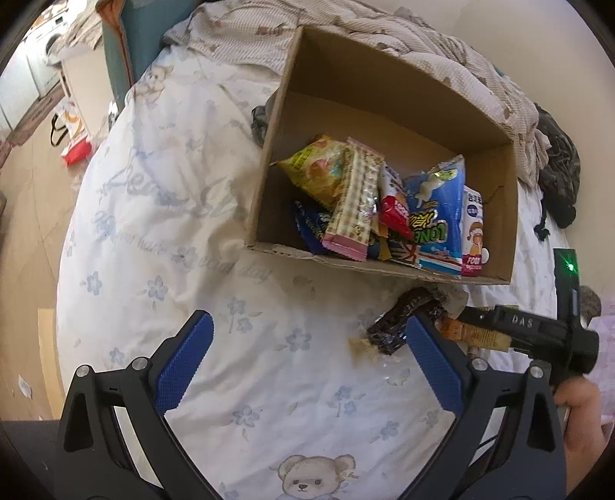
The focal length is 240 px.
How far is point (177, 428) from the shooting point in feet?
0.428

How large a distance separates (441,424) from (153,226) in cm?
37.8

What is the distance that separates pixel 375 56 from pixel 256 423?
0.329 meters

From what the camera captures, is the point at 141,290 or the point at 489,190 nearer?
the point at 141,290

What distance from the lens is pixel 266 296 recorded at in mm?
205

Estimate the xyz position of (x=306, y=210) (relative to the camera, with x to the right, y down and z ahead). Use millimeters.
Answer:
(-2, -31, 200)

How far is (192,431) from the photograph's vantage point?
0.134 meters

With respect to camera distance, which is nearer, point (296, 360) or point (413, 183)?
point (296, 360)

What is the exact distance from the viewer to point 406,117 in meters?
0.237

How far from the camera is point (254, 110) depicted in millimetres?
263

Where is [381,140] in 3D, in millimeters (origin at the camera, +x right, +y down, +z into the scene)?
(86, -126, 254)

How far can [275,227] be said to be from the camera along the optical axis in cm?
21.4

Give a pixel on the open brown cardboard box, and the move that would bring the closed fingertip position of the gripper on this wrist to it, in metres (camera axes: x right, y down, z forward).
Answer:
(384, 92), offset (0.079, -0.197, 0.070)

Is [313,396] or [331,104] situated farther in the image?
[331,104]

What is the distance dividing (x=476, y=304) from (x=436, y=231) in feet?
0.577

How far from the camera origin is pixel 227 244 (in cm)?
20.9

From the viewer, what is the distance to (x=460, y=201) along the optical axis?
172 mm

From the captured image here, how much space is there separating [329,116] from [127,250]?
25.4cm

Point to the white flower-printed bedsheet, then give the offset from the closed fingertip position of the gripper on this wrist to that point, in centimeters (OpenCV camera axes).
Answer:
(161, 230), offset (-13.9, -5.0, 6.2)

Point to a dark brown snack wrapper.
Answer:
(404, 319)
